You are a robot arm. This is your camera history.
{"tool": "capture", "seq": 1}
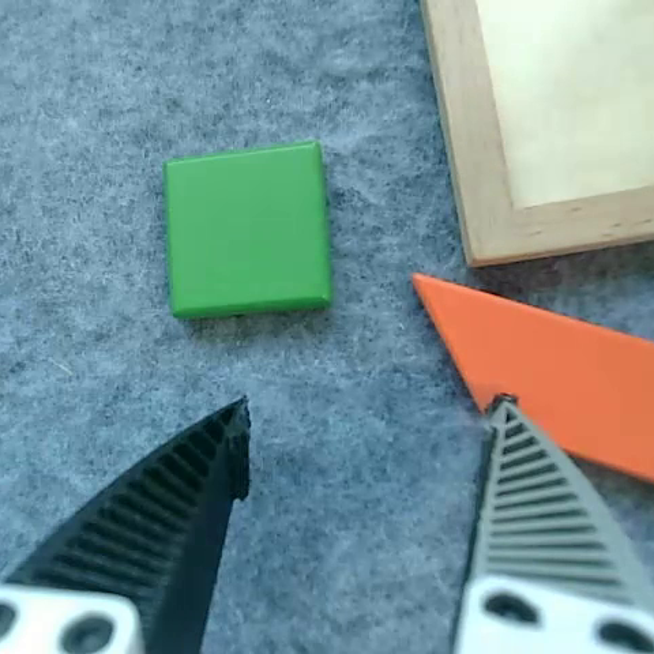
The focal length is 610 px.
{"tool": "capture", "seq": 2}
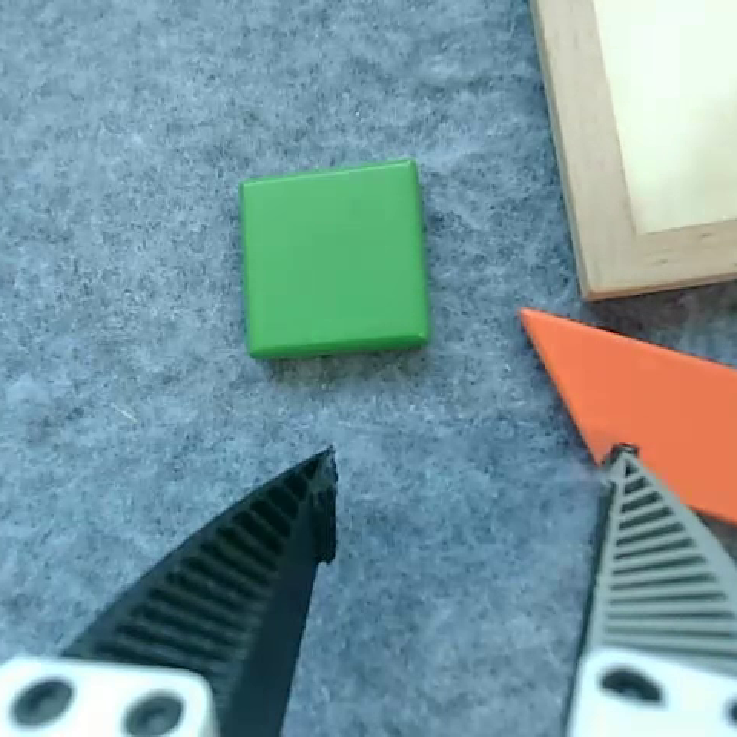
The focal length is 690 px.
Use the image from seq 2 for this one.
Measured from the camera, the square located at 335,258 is 129 mm away.
